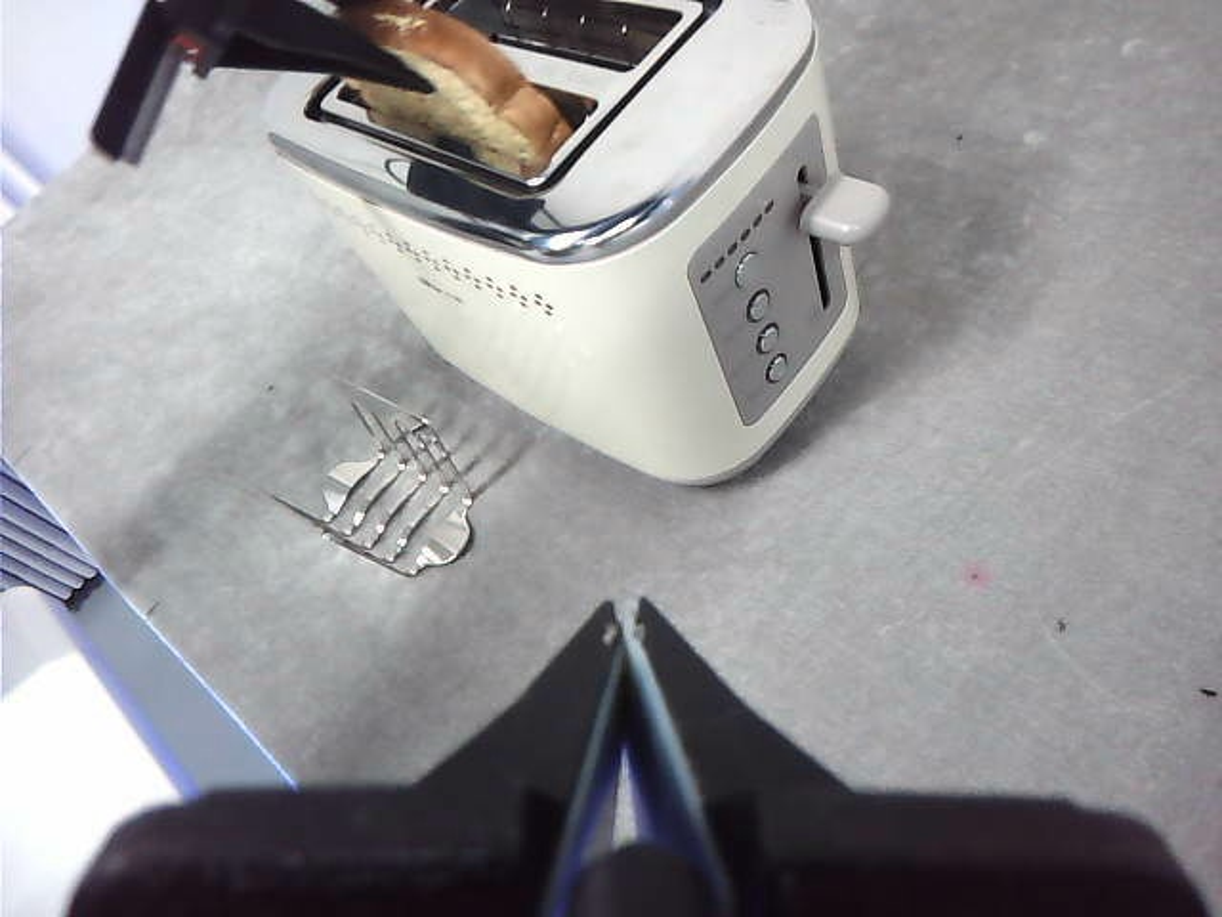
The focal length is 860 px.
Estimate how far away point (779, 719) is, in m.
0.358
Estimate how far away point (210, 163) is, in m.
0.739
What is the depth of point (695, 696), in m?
0.097
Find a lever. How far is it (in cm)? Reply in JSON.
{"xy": [844, 205], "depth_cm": 32.7}
